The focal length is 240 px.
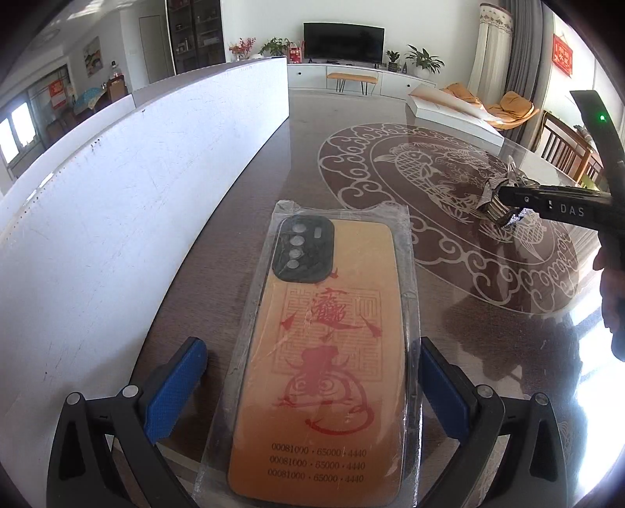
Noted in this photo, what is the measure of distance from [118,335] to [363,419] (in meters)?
0.122

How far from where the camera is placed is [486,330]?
0.384ft

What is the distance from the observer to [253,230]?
0.546ft

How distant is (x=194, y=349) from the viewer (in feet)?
0.319

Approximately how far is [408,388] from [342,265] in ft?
0.237

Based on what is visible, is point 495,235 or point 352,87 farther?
point 352,87

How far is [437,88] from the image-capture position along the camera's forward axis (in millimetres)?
1785

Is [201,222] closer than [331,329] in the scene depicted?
No

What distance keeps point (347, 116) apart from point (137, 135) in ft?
1.116

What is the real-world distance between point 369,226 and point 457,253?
2.92 inches

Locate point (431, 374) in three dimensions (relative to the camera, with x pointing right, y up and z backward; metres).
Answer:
(0.054, -0.044, -0.087)

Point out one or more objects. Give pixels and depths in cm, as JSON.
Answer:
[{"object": "orange phone case", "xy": [335, 275], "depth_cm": 12.6}, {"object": "tall curved white board", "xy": [117, 195], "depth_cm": 8.1}, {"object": "hair clip", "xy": [493, 203], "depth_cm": 16.7}]

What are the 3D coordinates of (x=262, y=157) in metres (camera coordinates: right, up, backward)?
(-0.046, 0.121, -0.233)

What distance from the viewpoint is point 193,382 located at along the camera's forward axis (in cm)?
9.4

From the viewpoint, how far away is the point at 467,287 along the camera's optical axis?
136mm

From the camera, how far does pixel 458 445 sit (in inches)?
3.14

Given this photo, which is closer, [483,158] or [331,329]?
[331,329]

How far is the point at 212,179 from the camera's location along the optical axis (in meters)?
0.166
